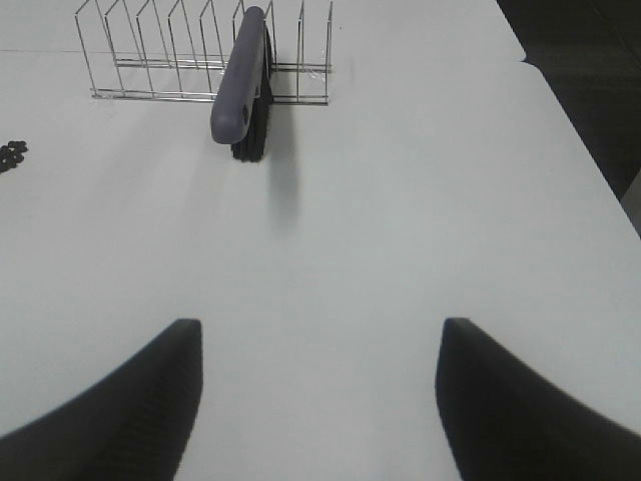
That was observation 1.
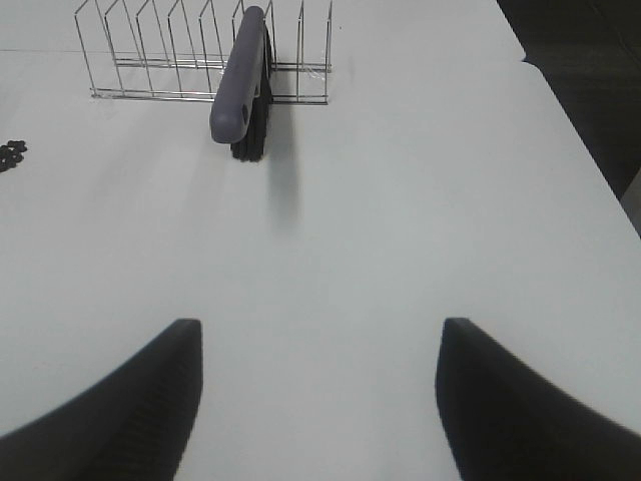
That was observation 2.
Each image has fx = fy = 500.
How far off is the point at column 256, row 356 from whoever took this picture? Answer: About 0.390 metres.
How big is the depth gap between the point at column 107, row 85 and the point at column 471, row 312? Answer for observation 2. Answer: About 0.225 metres.
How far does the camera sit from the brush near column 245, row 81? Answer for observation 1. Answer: About 0.437 metres.
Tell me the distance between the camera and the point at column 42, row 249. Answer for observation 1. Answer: About 0.460 metres.
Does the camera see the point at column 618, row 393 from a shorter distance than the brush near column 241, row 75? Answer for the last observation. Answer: Yes.
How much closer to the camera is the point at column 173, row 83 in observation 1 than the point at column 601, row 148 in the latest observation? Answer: 1.378 metres.
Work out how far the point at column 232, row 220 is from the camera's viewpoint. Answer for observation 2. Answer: About 0.490 metres.
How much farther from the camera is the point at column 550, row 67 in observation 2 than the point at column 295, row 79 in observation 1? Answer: 1.792 metres.
